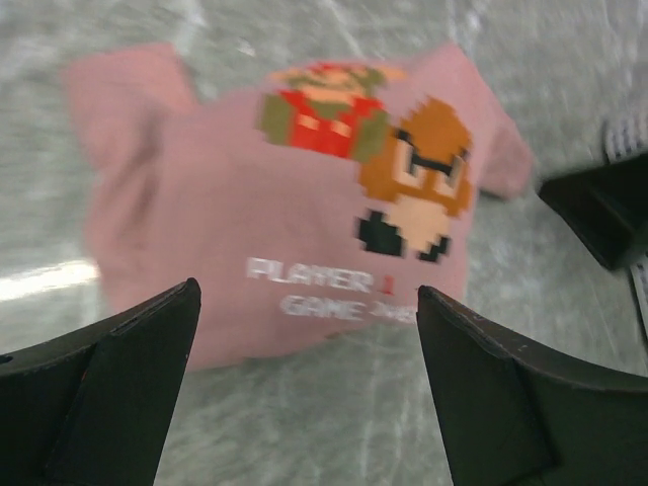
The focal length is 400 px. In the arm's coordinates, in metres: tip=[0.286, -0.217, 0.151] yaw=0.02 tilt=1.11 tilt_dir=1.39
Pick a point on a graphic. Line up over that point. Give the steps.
Graphic: at (329, 111)
Where the gripper would land: (251, 303)
Offset right in the image ~ 0.035 m
Offset up in the image ~ 0.116 m
Image right, in the arm's axes = (cos(yaw), sin(yaw)) = (cos(0.02), sin(0.02)) = (1.000, 0.020)
Image up, in the arm's axes = (-sin(yaw), cos(yaw)) = (-0.020, 1.000)
Move = offset right * image right + offset up * image up = 0.035 * (1.000, 0.020) + 0.116 * (-0.020, 1.000) = (0.033, 0.117) m
Goal = tip + move = (0.286, -0.217) + (0.033, 0.117) = (0.319, -0.100) m
Length of the move = sqrt(0.033**2 + 0.117**2) = 0.122 m
Lined up already (within 0.02 m)? 0.122 >= 0.02, so no
